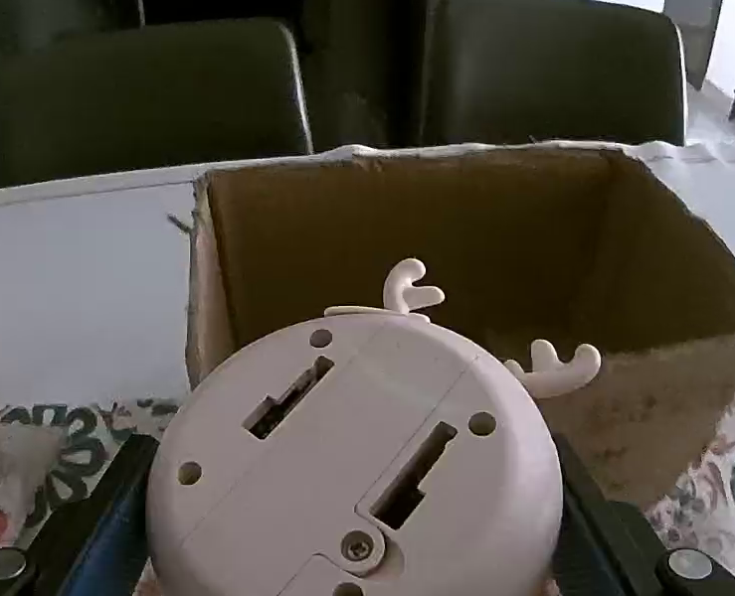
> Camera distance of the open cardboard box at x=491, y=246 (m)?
The open cardboard box at x=491, y=246 appears at a camera distance of 0.339m.
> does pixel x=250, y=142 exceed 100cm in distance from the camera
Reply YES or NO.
NO
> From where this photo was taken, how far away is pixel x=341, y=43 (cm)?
Relative to the camera, pixel x=341, y=43 sits at a depth of 155.8cm.
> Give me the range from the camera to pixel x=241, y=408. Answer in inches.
Looking through the camera, pixel x=241, y=408 is about 3.9in away.
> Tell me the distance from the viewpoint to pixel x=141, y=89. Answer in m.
The distance between the lens and pixel x=141, y=89 is 0.594m.
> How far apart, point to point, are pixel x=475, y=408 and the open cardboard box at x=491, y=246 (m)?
Taking depth into account, pixel x=475, y=408 and the open cardboard box at x=491, y=246 are 0.256m apart.
